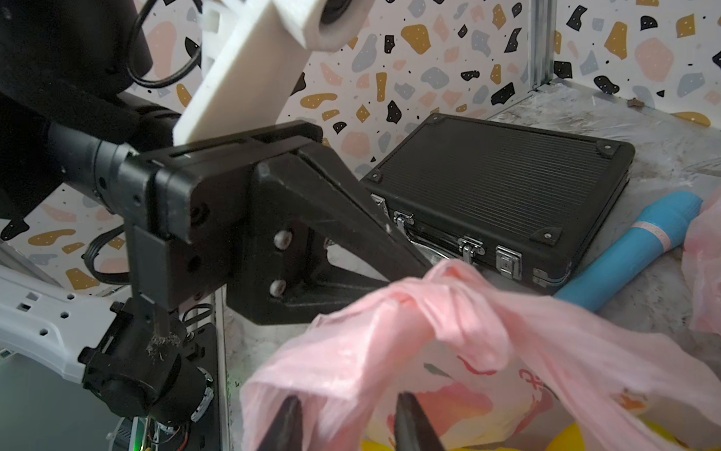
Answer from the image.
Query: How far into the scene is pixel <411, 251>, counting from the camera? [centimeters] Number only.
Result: 12.8
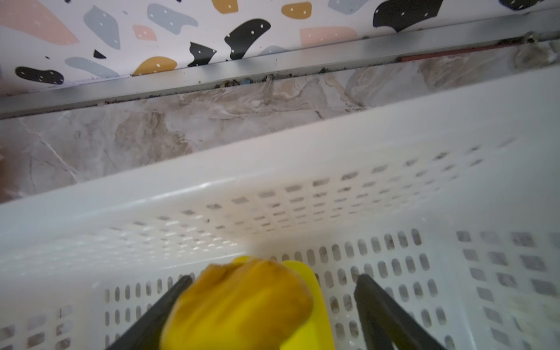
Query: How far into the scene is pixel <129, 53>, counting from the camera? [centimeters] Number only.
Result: 20.6
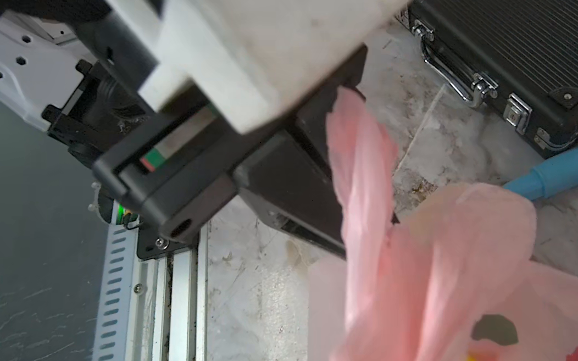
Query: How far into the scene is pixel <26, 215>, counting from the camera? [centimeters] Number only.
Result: 57.0
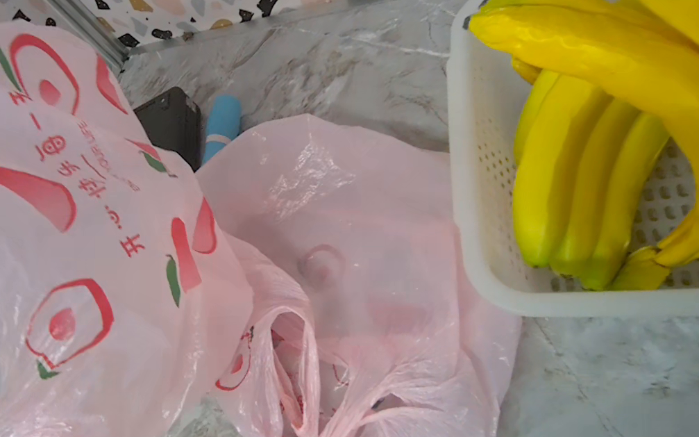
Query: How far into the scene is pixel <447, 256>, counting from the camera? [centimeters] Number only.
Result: 43.4
